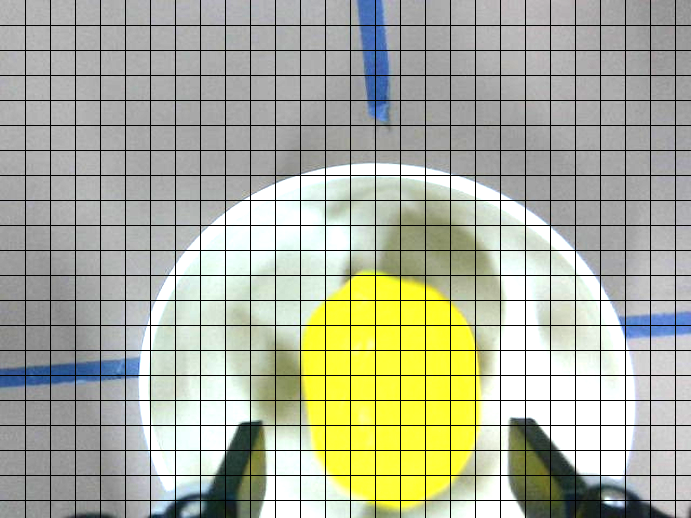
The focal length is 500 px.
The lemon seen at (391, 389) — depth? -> 166 millimeters.
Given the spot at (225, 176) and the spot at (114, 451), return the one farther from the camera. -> The spot at (114, 451).
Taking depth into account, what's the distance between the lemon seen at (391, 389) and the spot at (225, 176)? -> 116 millimeters.
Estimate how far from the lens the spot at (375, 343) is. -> 165 millimeters.
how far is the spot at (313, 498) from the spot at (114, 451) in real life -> 117 millimeters.
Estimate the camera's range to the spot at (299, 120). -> 210 millimeters.
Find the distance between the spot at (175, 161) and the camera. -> 219 millimeters.
